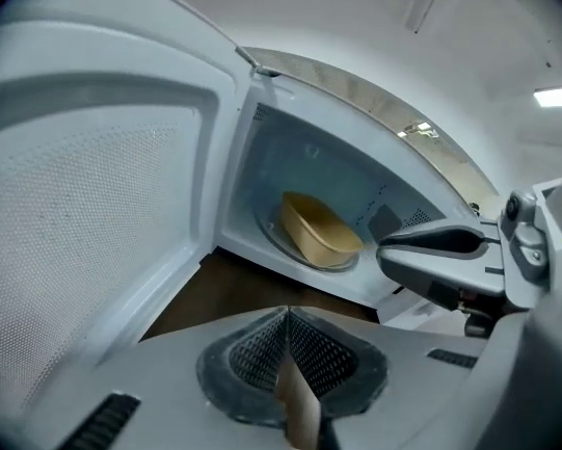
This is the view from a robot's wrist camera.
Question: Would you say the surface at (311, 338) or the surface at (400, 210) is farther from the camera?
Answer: surface at (400, 210)

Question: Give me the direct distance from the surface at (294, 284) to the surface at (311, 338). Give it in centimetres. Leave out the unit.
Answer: 19.3

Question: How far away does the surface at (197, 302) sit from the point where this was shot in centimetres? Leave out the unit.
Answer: 17.8

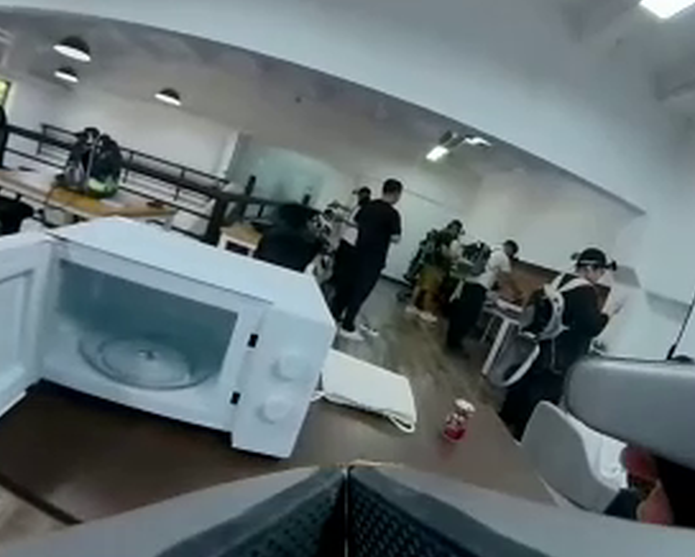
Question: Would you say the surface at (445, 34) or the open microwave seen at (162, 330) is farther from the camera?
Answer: surface at (445, 34)

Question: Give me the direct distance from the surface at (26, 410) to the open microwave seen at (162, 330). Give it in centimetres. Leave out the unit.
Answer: 32.9

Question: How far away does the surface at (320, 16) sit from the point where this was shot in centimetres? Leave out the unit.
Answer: 260.7

